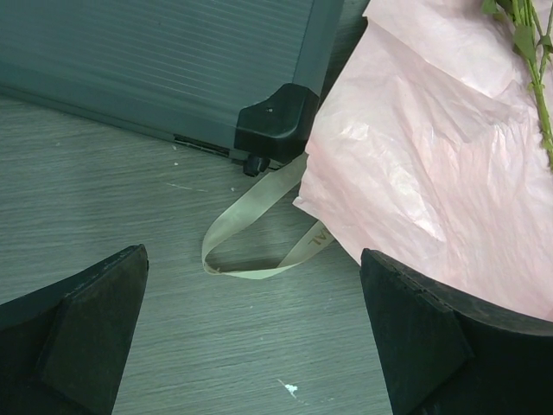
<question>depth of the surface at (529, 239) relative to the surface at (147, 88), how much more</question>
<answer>~131 mm</answer>
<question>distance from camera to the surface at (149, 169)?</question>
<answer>~331 mm</answer>
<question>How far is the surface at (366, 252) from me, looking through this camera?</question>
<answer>~145 mm</answer>
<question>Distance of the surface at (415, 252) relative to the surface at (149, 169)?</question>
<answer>~232 mm</answer>
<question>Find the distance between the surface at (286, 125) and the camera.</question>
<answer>~246 mm</answer>
